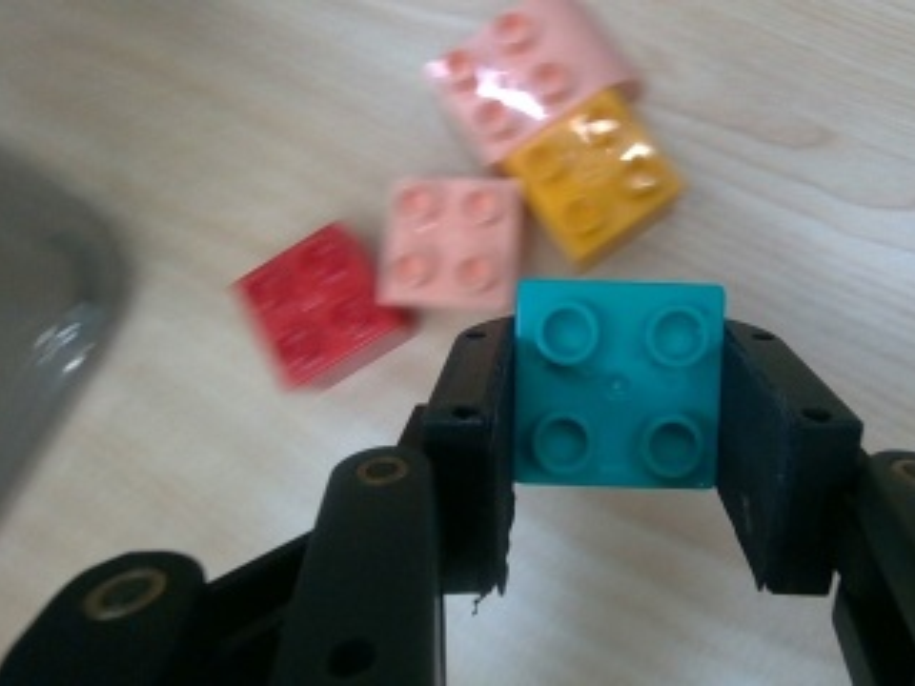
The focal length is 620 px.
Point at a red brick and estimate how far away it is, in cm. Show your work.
Location: (321, 304)
Edges: (263, 345), (375, 276)
Span in pixels = √((375 − 263)² + (345 − 276)²) = 132 px
Real span ≈ 3.3 cm
Depth = focal length × real span / span in pixels = 620 × 3.3 / 132 = 15.5 cm
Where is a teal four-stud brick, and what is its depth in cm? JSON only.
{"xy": [619, 384], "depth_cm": 10.4}
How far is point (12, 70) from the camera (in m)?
0.19
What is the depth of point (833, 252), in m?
0.16
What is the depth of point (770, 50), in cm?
17.0
